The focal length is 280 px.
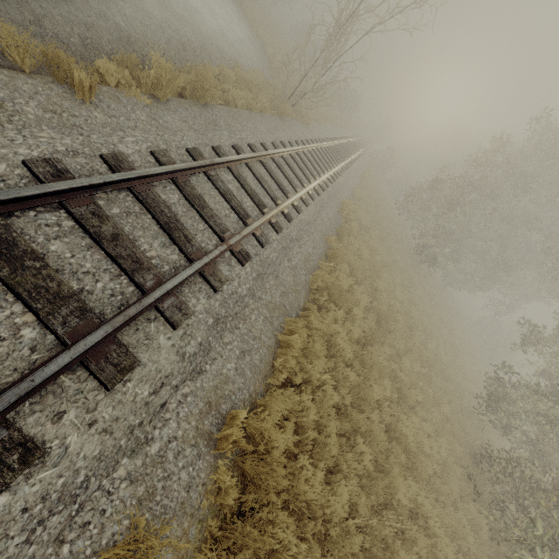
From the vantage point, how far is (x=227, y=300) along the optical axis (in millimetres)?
4492

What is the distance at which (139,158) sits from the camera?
450 centimetres

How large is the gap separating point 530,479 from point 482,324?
101ft

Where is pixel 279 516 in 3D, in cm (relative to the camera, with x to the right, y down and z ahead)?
(-1, 317, 373)

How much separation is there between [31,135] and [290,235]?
5.23 meters

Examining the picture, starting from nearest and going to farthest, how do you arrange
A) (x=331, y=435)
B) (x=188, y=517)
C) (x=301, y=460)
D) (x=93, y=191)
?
(x=188, y=517) → (x=93, y=191) → (x=301, y=460) → (x=331, y=435)

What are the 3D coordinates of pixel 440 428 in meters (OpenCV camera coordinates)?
(5.65, 5.22, 9.80)

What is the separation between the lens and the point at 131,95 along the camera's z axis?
5473 mm

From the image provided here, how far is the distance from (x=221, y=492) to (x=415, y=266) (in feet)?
74.1

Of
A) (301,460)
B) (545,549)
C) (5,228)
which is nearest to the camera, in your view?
(5,228)

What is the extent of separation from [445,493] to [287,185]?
999cm

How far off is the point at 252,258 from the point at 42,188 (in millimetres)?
3343

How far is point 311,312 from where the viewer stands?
261 inches

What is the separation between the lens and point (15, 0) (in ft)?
16.9

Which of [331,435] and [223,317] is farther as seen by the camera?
[331,435]

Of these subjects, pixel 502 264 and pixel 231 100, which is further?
pixel 502 264

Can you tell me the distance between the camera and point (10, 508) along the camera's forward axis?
1.93 metres

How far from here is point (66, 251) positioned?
299 centimetres

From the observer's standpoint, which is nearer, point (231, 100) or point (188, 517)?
point (188, 517)

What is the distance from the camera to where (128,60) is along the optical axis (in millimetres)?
5980
